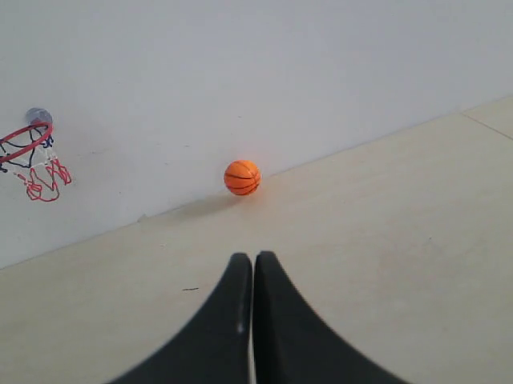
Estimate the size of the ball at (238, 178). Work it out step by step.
Real size ≈ 6.1 cm
Endpoints: (224, 178), (260, 178)
Size in pixels = 260 - 224 = 36 px
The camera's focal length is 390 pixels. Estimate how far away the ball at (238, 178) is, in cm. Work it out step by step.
Depth = focal length · real size / size in pixels = 390 · 6.1 / 36 = 66.1 cm
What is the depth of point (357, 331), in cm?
36.3
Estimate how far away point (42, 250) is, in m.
0.748
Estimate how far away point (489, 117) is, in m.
0.637
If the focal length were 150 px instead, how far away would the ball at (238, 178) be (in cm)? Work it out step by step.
Depth = focal length · real size / size in pixels = 150 · 6.1 / 36 = 25.4 cm
